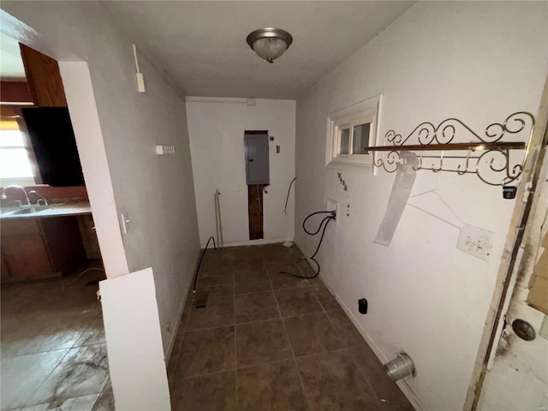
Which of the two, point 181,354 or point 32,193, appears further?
point 32,193

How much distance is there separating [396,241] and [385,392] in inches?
40.3

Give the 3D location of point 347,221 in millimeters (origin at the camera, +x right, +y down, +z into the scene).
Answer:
(696, 151, 2016)

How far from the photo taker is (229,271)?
2934 mm

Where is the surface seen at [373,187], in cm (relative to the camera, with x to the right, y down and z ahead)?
(75, -13, 160)

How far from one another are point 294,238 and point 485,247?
2.97 m

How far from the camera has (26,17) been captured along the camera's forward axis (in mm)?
667

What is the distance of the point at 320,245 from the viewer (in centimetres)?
267

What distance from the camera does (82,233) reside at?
3.14 meters

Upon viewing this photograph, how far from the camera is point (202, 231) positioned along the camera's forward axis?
3562 millimetres

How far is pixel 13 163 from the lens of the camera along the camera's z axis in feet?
9.20

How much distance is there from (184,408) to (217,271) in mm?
1649

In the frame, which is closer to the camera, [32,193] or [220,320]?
[220,320]

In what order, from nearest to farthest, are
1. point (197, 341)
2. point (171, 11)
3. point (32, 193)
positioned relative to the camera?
point (171, 11) → point (197, 341) → point (32, 193)

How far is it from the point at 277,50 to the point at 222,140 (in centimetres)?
201

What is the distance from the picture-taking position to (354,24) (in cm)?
131

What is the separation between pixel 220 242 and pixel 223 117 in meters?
2.01

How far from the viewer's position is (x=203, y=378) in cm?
153

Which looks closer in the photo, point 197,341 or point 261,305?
point 197,341

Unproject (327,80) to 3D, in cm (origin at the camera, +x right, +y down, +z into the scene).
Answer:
(56, -131, 222)

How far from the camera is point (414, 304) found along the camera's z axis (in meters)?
1.30

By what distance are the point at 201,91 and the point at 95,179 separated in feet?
7.29

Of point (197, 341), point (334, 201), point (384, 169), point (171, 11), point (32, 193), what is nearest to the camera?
point (171, 11)
